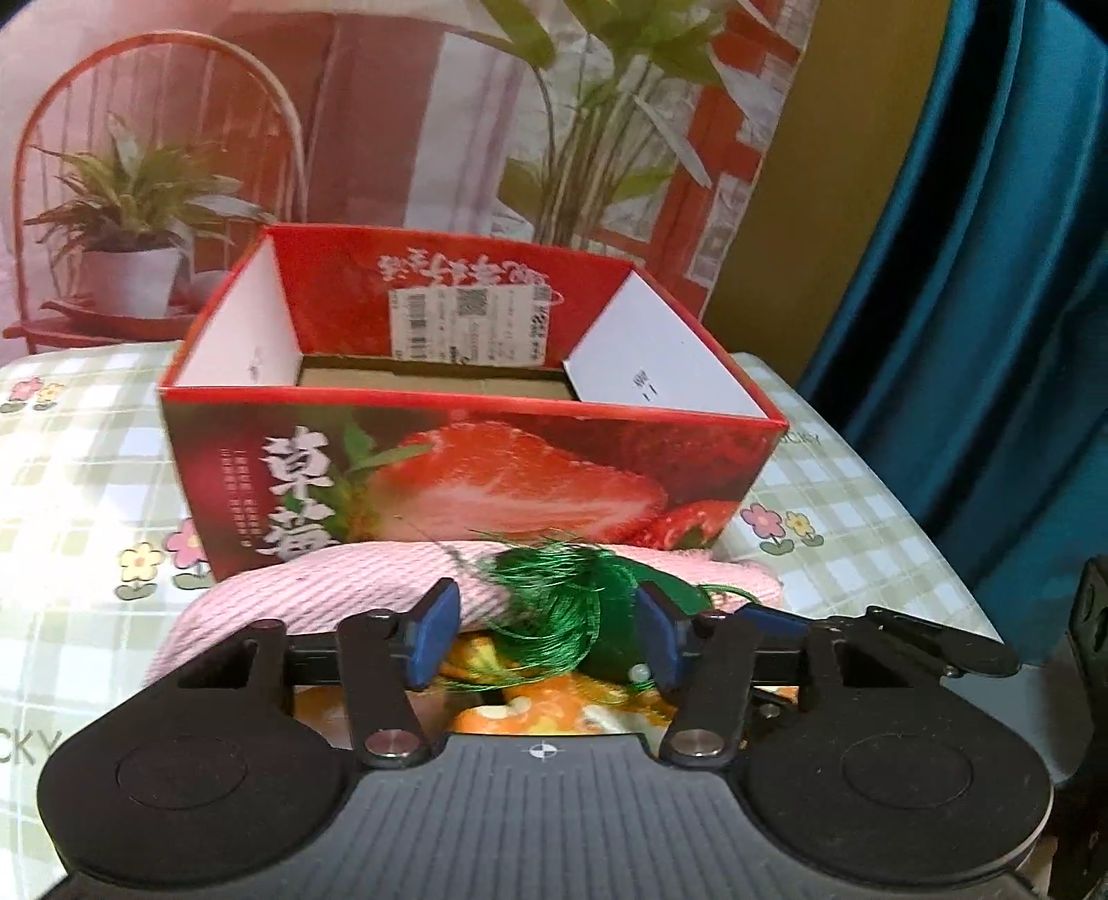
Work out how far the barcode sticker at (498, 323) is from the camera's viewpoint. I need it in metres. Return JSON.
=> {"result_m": 0.409}
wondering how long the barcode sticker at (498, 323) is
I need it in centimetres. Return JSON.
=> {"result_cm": 12.9}
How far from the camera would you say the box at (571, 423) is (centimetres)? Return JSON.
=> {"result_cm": 21.3}
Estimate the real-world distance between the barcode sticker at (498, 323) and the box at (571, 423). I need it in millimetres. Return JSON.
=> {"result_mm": 224}
